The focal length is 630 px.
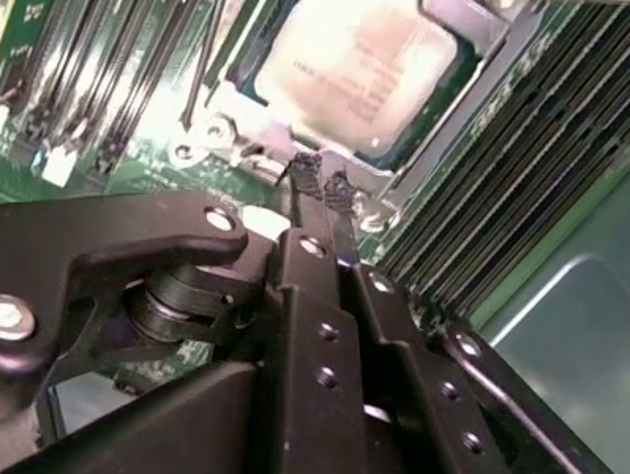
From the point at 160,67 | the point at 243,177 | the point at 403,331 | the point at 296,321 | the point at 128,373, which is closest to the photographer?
the point at 296,321

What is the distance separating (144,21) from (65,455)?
0.131 meters

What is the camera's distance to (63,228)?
0.087 metres

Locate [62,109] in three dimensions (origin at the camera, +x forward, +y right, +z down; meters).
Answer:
(0.171, -0.071, -0.036)

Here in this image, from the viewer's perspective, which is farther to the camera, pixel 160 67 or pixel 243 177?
pixel 243 177

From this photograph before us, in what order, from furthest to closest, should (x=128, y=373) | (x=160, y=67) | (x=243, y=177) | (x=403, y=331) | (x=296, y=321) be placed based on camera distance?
(x=128, y=373) > (x=243, y=177) > (x=160, y=67) > (x=403, y=331) > (x=296, y=321)

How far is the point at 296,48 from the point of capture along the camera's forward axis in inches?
6.48

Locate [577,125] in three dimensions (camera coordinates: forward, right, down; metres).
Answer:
(0.187, 0.074, -0.032)

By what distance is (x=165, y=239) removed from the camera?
9.8cm

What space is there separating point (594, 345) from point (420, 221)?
2.35 inches

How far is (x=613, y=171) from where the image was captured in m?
0.195

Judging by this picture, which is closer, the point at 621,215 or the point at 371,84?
the point at 371,84

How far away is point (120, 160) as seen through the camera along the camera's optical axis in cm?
18.3

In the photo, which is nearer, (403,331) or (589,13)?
(403,331)

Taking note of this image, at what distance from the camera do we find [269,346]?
9.0 cm

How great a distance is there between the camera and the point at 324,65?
0.167 meters

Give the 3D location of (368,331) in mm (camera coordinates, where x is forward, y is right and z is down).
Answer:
(109, 9, 16)

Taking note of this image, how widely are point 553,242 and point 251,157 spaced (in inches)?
3.94

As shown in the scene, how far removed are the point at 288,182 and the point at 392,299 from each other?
0.158 feet

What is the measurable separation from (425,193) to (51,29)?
4.57 inches

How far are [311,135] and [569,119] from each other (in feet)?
0.242

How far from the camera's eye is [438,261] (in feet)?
0.677

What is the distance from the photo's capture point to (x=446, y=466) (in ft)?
0.260
